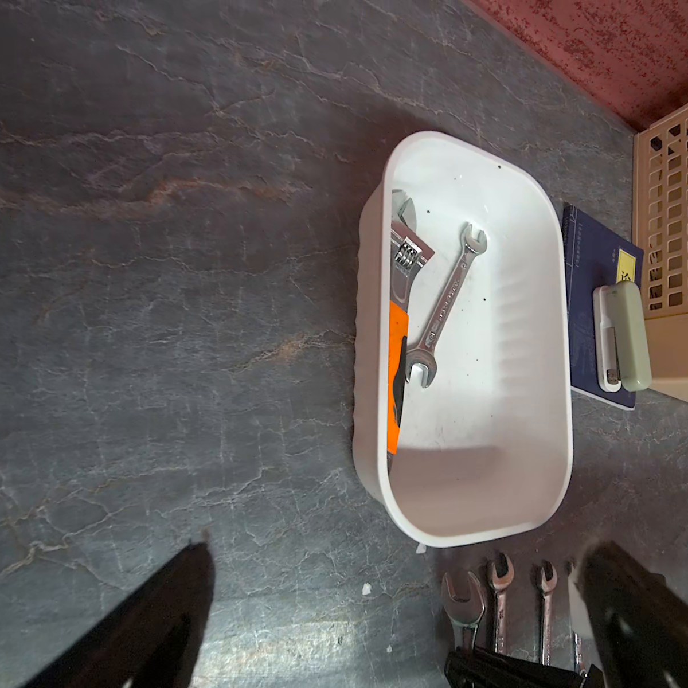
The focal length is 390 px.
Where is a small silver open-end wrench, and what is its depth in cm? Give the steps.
Position in the image: (473, 239)
Endpoints: (420, 365), (474, 231)
Span in the image = sqrt((474 - 420)^2 + (365 - 231)^2) = 144 px
Actual span ≈ 12.7 cm
Distance from the camera = focal length * actual span / span in the image = 390 * 12.7 / 144 = 34.4 cm
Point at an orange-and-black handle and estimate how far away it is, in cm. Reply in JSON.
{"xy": [400, 321], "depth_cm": 28.8}
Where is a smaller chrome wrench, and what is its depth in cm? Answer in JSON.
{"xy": [500, 581], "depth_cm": 31.8}
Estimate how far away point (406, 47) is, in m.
0.343
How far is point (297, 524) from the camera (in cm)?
24.8
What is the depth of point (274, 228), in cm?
26.4
